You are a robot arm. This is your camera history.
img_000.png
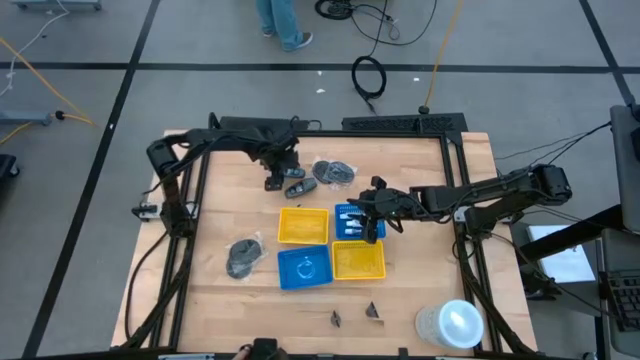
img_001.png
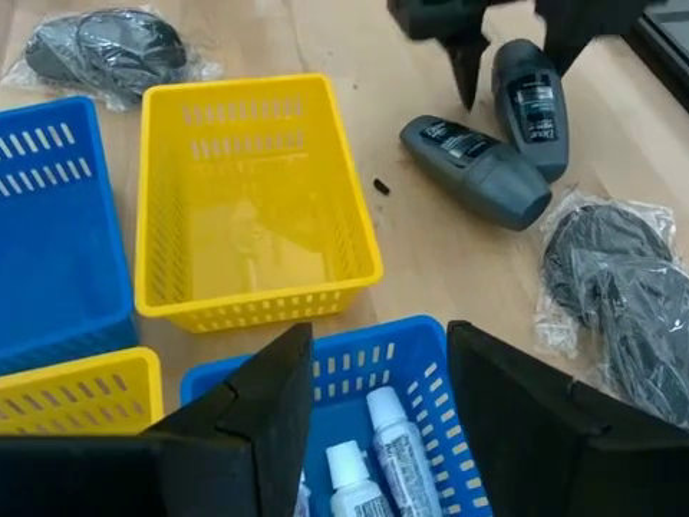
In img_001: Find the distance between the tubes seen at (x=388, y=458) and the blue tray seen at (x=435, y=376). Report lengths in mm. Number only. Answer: 43
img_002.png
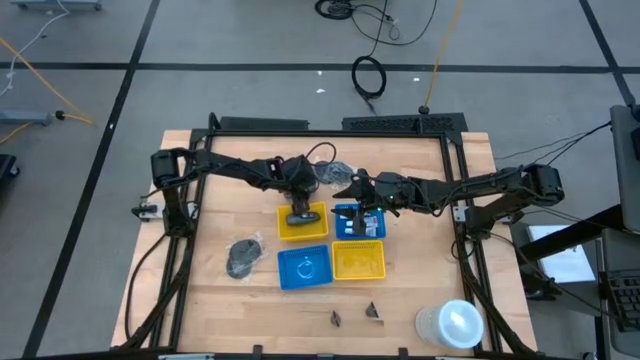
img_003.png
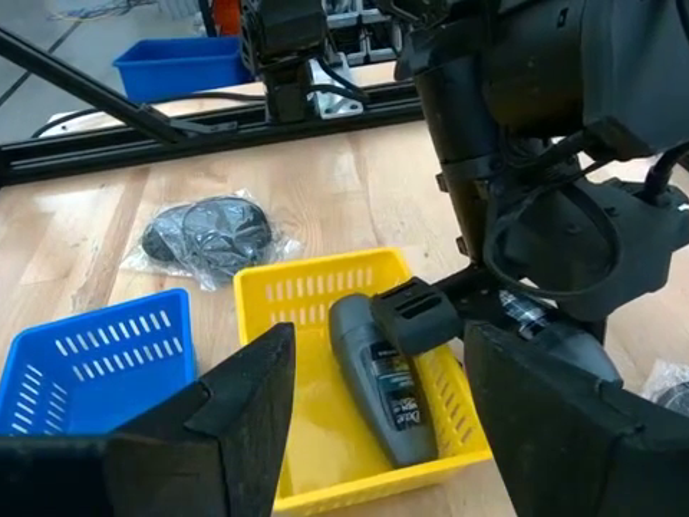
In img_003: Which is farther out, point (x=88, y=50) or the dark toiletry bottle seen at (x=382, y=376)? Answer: point (x=88, y=50)
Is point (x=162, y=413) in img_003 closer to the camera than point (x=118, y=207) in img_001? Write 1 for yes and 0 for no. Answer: 1
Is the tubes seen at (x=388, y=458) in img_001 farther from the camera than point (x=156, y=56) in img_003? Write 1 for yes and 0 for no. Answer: 0
